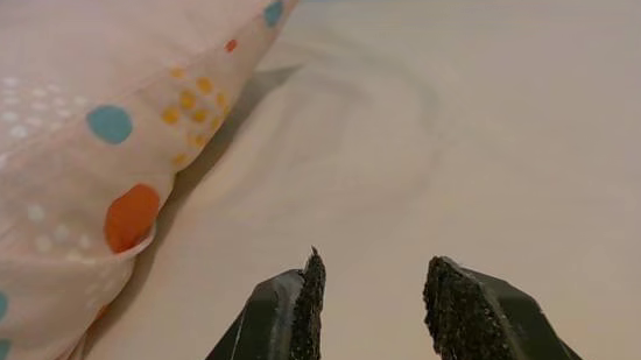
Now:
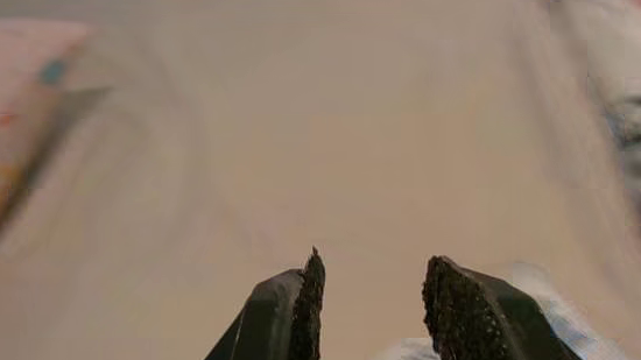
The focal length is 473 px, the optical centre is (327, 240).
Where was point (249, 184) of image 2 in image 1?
[507, 136]
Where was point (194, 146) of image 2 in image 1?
[416, 106]
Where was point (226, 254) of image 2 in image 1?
[508, 200]
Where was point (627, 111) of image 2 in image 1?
out of view
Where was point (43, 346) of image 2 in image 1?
hidden
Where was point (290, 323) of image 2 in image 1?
on the gripper
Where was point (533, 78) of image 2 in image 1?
out of view
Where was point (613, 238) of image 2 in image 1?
out of view
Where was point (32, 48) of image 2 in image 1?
out of view
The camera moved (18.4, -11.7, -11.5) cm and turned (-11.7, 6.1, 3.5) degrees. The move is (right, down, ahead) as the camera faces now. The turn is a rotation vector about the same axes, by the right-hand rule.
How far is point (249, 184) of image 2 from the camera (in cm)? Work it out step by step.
In image 1: (507, 136)
Lens distortion: small
Without the rotation = (507, 136) rotated by (11.7, -6.1, -3.5) degrees = (452, 24)
Disparity in x = 452 − 249 = 203 px
Pixels from centre = 452 − 327 = 125 px
Depth = (focal length × move right − pixels from centre × move ahead) / disparity = (473 × 18.4 − 125 × (-11.5)) / 203 = (8703.2 − (-1437.5)) / 203 = 10140.7 / 203 = 50.0 cm
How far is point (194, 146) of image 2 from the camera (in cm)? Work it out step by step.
In image 1: (416, 106)
Lens distortion: small
Without the rotation = (416, 106) rotated by (11.7, -6.1, -3.5) degrees = (358, -8)
Disparity in x = 358 − 194 = 164 px
Pixels from centre = 358 − 327 = 31 px
Depth = (focal length × move right − pixels from centre × move ahead) / disparity = (473 × 18.4 − 31 × (-11.5)) / 164 = (8703.2 − (-356.5)) / 164 = 9059.7 / 164 = 55.2 cm
